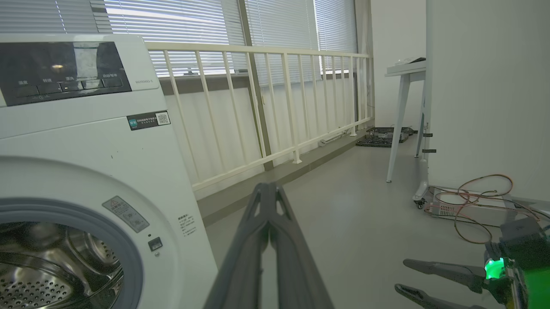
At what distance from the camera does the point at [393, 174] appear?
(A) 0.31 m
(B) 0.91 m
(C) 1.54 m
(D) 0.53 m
C
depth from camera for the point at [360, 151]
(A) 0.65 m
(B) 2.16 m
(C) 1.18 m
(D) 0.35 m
B
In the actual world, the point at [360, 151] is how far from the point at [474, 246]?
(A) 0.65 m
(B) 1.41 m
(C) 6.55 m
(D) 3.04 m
B
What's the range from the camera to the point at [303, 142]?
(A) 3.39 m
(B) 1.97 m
B
